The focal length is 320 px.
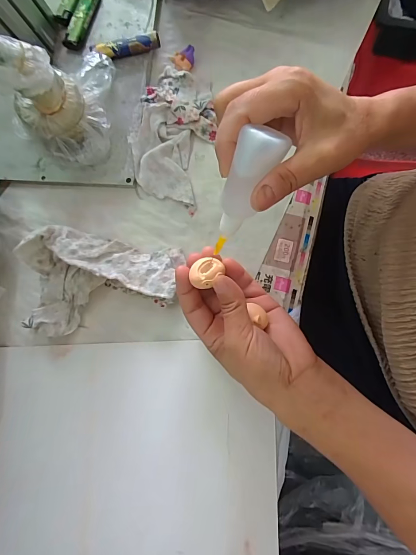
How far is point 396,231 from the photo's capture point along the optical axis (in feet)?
0.998

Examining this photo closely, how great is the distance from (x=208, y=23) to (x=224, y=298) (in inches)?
13.25

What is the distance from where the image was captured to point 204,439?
329 mm

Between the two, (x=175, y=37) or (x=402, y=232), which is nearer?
(x=402, y=232)

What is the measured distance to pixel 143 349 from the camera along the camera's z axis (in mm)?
339

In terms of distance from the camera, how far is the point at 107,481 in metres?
0.331

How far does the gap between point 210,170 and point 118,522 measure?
348mm

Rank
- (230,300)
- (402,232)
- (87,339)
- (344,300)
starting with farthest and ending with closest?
(344,300) → (87,339) → (402,232) → (230,300)

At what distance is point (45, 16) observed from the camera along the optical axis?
36.5 cm

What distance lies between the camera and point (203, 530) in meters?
0.313

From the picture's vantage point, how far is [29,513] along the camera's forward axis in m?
0.339

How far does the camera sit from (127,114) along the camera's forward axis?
362mm

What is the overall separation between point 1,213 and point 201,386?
0.951 feet

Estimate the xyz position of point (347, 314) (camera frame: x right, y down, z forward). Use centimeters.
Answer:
(19.7, 4.9, 44.3)

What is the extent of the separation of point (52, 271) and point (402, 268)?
0.355 meters

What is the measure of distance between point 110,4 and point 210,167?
24.4cm

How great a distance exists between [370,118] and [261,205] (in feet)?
0.345

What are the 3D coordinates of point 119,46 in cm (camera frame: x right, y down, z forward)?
(-10.0, -26.5, 35.7)

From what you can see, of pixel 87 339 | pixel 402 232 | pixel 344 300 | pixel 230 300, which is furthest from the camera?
pixel 344 300

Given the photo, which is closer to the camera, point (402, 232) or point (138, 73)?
point (402, 232)

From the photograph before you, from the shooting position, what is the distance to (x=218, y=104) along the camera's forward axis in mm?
209

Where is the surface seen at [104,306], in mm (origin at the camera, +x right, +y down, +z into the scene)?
(-105, 28, 351)

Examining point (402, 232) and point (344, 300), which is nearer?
point (402, 232)
